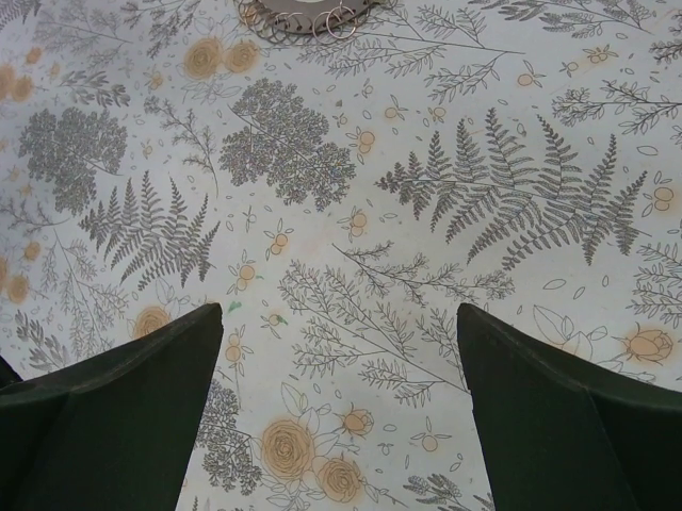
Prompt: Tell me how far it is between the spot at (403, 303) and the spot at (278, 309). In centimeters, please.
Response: 9.1

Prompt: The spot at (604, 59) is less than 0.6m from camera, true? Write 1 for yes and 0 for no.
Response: 1

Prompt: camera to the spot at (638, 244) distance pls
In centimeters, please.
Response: 23.1

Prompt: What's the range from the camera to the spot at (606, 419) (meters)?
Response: 0.065

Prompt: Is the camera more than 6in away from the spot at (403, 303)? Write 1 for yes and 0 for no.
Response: 1

